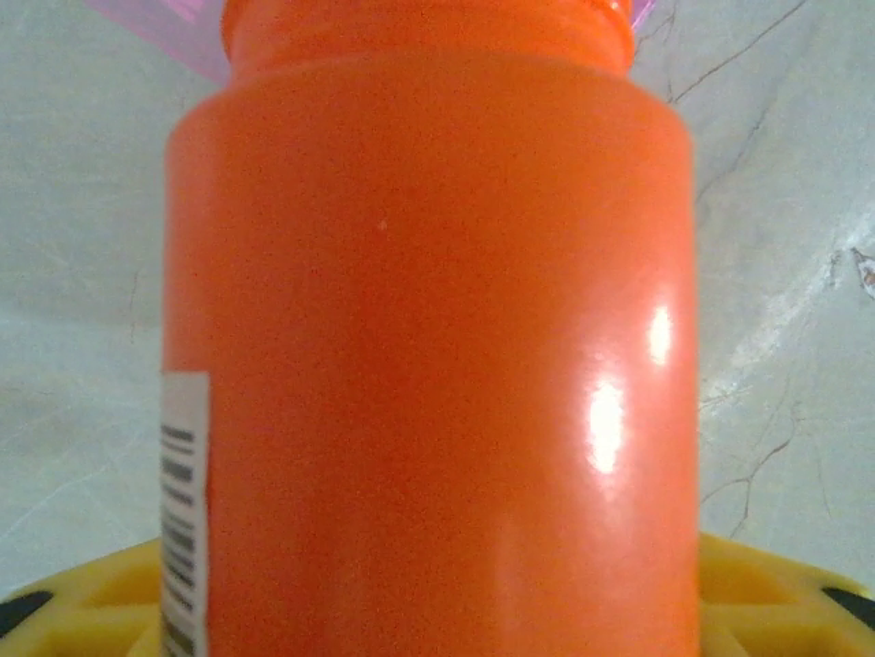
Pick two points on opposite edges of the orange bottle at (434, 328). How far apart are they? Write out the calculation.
Real size: about 5.5 cm
Opposite edges: (164, 328), (695, 328)
Size in the image = 695 - 164 = 531 px
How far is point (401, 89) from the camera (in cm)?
4.4
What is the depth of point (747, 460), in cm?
11.7
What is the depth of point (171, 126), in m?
0.114
